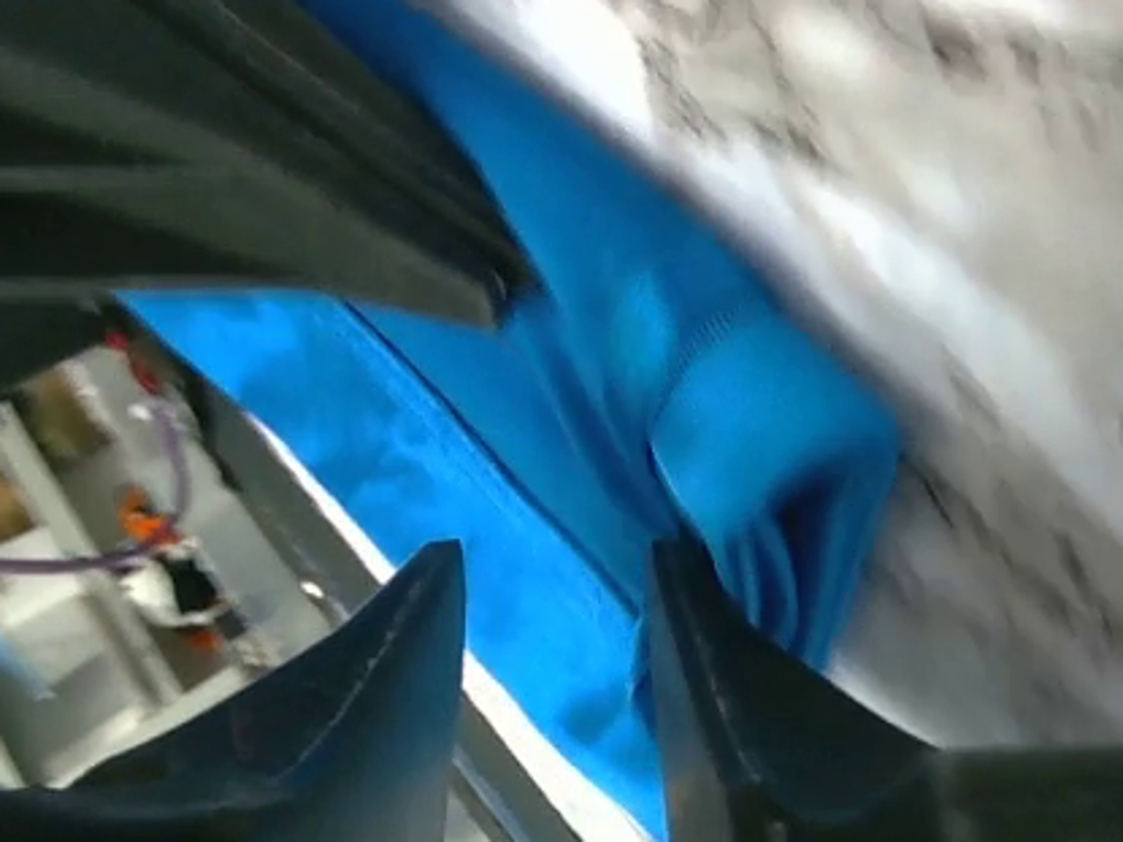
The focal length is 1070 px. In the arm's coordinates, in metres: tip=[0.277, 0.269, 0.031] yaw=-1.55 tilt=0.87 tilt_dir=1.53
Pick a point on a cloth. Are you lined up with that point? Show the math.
Cloth: at (650, 404)
Where the gripper would land if lowered vertically: (614, 526)
Error right in the picture ≈ 0.015 m
Error up in the picture ≈ 0.043 m
Picture right, in the arm's axes = (cos(yaw), sin(yaw)) = (cos(-1.55), sin(-1.55)) = (0.021, -1.000)
Picture up, in the arm's axes = (-sin(yaw), cos(yaw)) = (1.000, 0.021)
Move = error right · picture right + error up · picture up = 0.015 · (0.021, -1.000) + 0.043 · (1.000, 0.021) = (0.043, -0.014) m
Goal = tip + move = (0.277, 0.269) + (0.043, -0.014) = (0.320, 0.255) m
Length of the move = √(0.043² + (-0.014)²) = 0.045 m
Lined up (within 0.02 m)? 0.045 ≥ 0.02, so no
